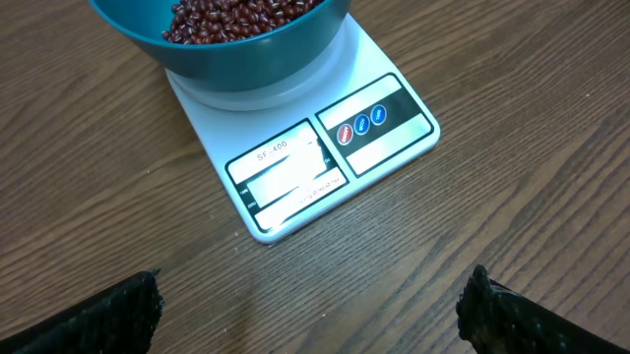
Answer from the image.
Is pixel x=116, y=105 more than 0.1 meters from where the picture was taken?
Yes
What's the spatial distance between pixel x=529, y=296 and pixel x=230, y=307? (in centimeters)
Straight line: 19 centimeters.
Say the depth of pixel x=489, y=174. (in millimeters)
Looks like 228 millimeters.
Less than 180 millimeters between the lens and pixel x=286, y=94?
No
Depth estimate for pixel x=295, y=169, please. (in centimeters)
22 centimeters or so.
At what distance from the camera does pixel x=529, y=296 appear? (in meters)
Estimated at 0.20 meters.
